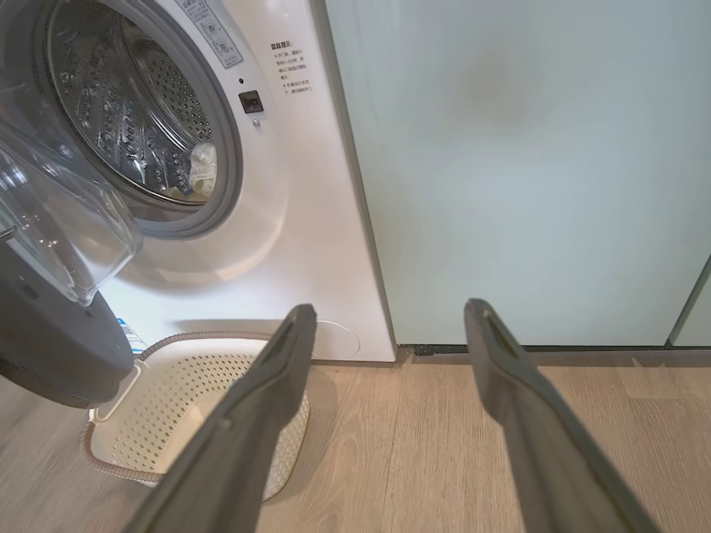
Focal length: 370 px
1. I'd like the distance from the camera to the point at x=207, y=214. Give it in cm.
roughly 54.4 cm
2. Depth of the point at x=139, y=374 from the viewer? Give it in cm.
roughly 63.4 cm
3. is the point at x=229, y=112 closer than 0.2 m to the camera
nope
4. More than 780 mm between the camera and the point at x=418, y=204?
nope
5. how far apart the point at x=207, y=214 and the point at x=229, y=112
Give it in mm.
roughly 165 mm
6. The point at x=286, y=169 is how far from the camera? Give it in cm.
roughly 45.3 cm
